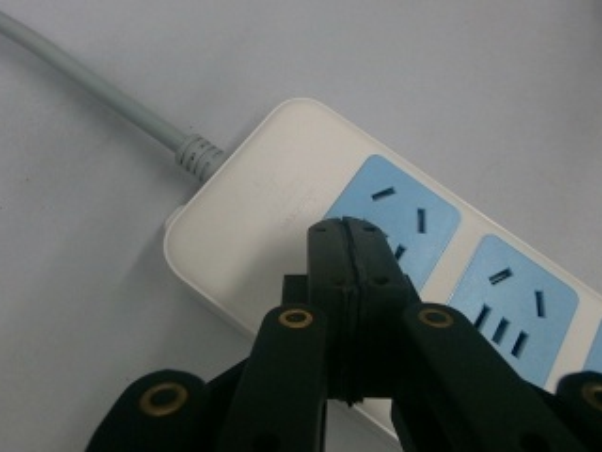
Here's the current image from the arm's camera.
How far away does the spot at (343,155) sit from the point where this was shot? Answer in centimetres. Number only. 12.7
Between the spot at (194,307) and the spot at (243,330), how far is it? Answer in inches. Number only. 1.1
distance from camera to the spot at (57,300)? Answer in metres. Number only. 0.129
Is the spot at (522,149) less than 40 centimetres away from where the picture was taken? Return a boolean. true
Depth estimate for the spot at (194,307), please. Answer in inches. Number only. 5.3
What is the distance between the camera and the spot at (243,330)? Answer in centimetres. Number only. 11.3
